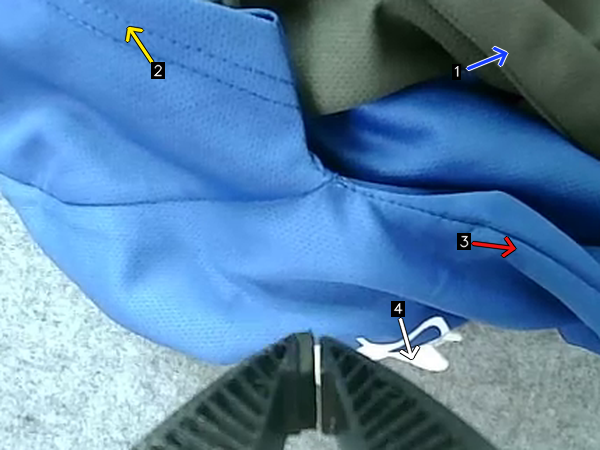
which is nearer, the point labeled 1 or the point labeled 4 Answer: the point labeled 1
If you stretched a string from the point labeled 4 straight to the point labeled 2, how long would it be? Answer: 14.2cm
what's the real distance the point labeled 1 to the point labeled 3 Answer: 5.0cm
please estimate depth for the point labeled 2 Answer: 15.1cm
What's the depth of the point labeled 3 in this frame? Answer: 16.2cm
